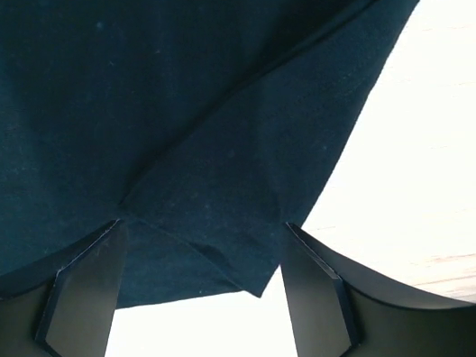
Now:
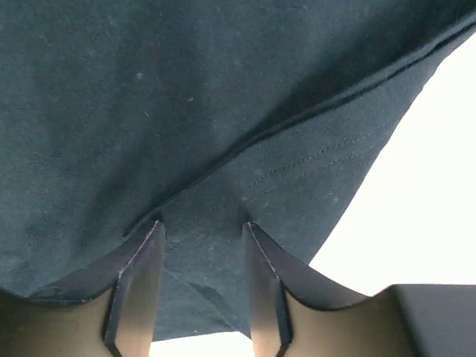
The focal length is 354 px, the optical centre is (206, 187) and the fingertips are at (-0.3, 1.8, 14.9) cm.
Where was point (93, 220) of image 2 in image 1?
[78, 181]
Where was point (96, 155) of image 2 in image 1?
[65, 109]
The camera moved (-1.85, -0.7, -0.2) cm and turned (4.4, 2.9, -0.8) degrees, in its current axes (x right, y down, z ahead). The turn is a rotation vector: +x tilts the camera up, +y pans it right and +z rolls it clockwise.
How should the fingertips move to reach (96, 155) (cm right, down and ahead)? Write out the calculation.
Same point in image 1: (65, 109)
Lens distortion: small
Without the rotation = (65, 109) rotated by (-4.4, -2.9, 0.8) degrees = (47, 134)
Shift in x = 47 - 96 = -49 px
Pixels from centre = 47 - 206 = -159 px
Depth = (focal length × move right - pixels from centre × move ahead) / shift = (354 × (-1.85) - (-159) × (-0.2)) / (-49) = (-654.9 - 31.8) / (-49) = -686.7 / (-49) = 14.0 cm
Right of the camera = (x - centre x) × depth / focal length = (96 - 206) × 14.0 / 354 = -4.4 cm
Down from the camera = (y - centre y) × depth / focal length = (155 - 187) × 14.0 / 354 = -1.3 cm
Offset = (right, down, depth) - fingertips = (-4.4, -1.3, 14.0) - (-0.3, 1.8, 14.9) = (-4.1, -3.1, -0.9) cm
Is that point where the fingertips would close? no
